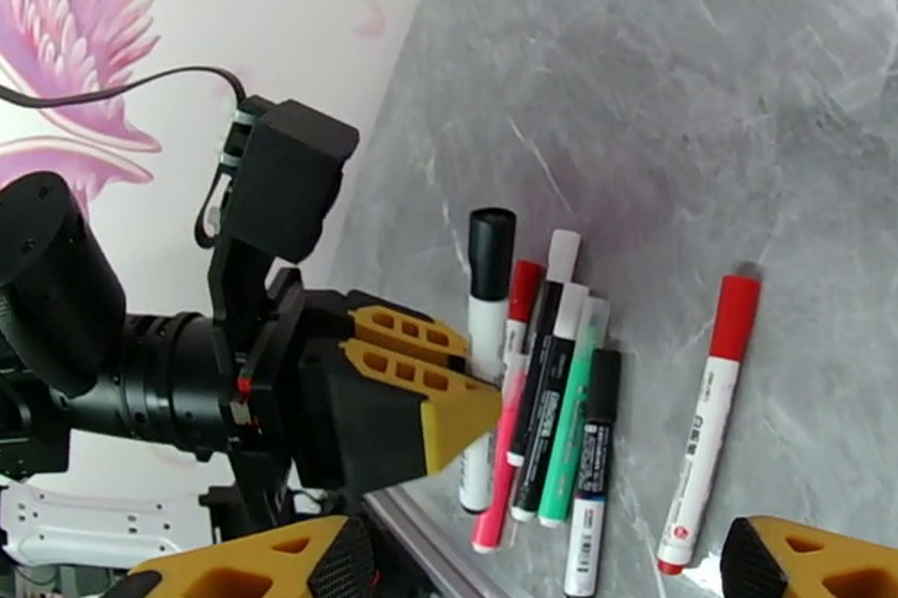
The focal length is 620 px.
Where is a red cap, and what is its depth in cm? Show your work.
Pixel: (738, 290)
Edges: (727, 359), (742, 276)
Apparent span = sqrt((742 - 727)^2 + (359 - 276)^2) = 84 px
Real span ≈ 3.8 cm
Depth = focal length * real span / apparent span = 620 * 3.8 / 84 = 28.0 cm
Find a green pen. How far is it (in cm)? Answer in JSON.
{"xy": [592, 318], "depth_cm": 34.1}
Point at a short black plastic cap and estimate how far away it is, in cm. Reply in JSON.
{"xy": [492, 223], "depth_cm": 21.5}
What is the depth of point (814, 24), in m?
0.281
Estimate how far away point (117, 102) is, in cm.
54.3
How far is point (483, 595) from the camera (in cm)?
36.3
